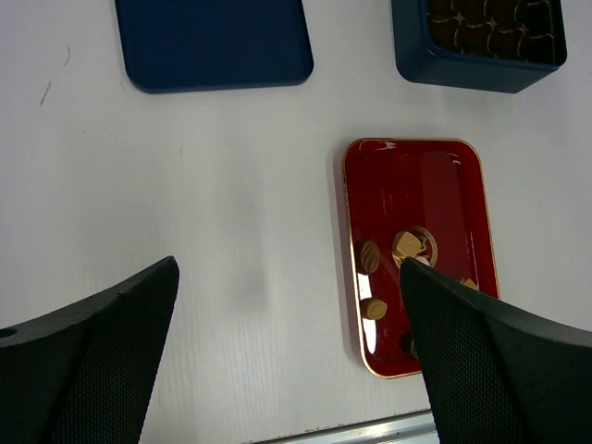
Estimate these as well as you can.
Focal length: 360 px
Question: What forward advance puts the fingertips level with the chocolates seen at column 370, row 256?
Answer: 12.4 cm.

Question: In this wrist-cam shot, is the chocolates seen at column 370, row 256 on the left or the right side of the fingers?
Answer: Right.

